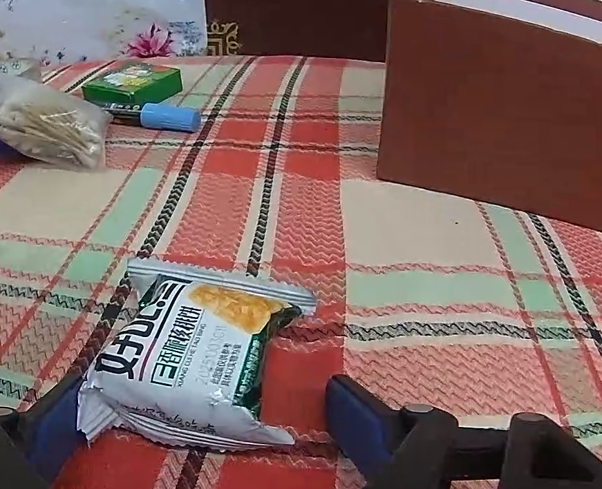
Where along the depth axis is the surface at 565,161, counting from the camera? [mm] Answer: 244
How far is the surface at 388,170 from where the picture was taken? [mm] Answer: 283
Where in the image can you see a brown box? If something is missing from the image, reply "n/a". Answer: 549,124
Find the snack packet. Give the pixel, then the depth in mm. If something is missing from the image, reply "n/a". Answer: 197,352, 139 millimetres
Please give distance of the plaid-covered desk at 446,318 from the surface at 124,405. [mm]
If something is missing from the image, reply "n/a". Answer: 124
